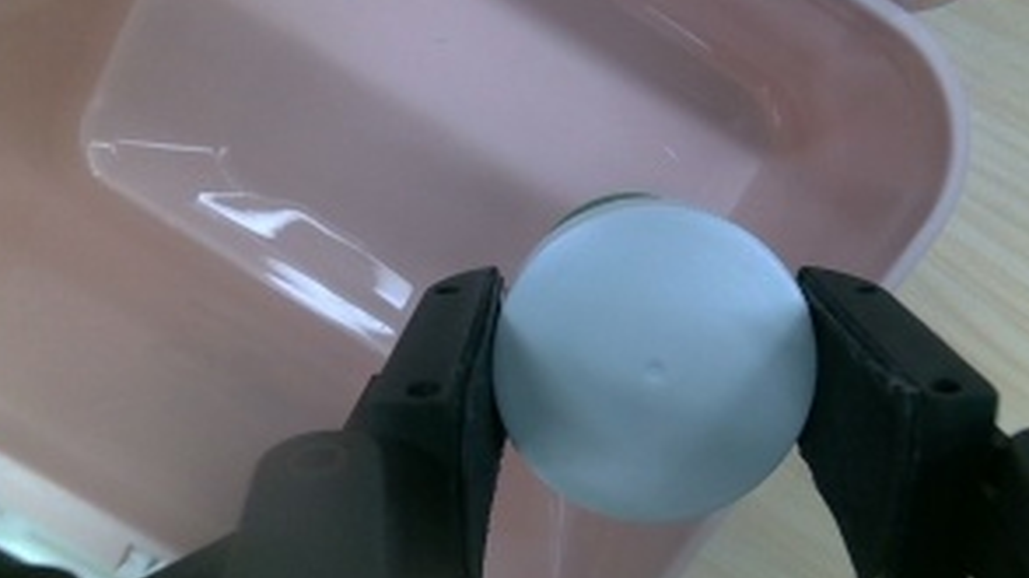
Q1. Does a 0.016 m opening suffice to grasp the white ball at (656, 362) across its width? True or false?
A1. false

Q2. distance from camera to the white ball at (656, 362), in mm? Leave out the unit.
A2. 92

